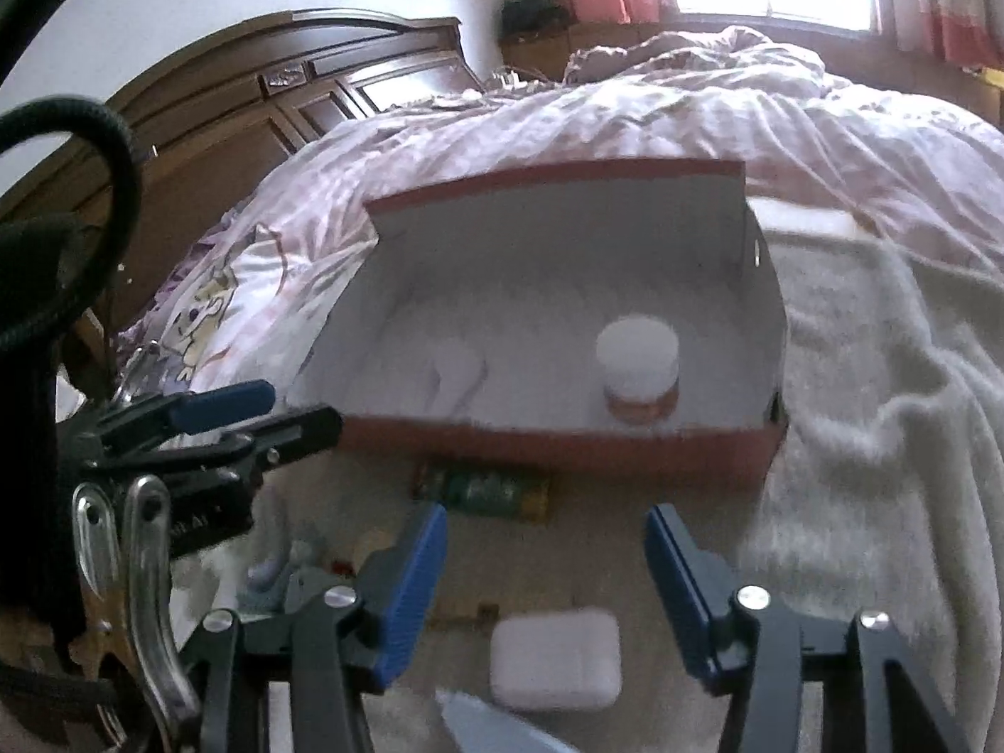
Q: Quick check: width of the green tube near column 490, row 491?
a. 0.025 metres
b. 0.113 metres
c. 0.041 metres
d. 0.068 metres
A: a
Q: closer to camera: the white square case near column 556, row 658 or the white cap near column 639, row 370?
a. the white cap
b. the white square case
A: b
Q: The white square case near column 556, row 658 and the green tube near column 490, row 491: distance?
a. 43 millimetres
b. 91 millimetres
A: b
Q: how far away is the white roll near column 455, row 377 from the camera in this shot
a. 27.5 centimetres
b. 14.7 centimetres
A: a
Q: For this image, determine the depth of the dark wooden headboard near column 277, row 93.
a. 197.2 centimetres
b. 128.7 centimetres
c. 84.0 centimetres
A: c
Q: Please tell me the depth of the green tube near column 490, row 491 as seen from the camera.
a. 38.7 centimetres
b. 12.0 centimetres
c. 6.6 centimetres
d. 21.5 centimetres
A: d
